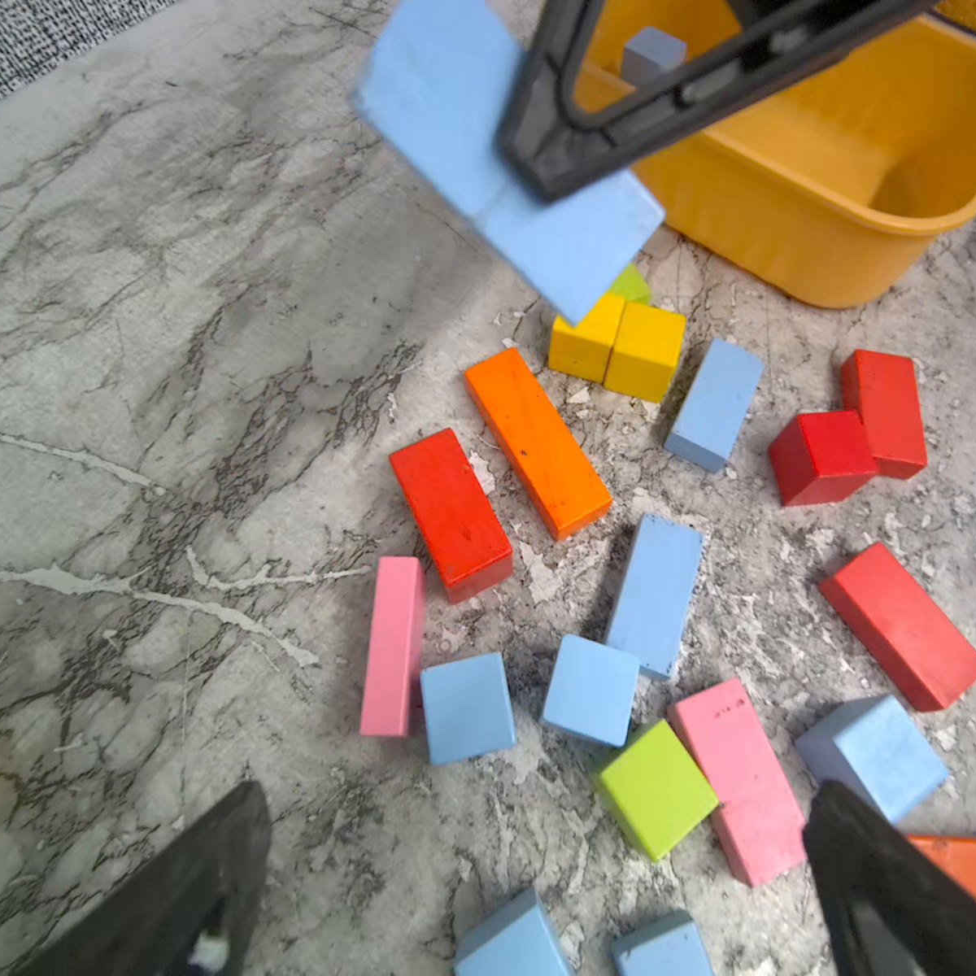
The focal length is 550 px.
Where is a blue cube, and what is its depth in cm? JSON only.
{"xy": [470, 726], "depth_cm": 18.3}
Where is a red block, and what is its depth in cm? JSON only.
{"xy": [898, 621], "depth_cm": 21.8}
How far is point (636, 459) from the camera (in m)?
0.26
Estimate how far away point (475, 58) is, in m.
0.10
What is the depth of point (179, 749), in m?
0.20
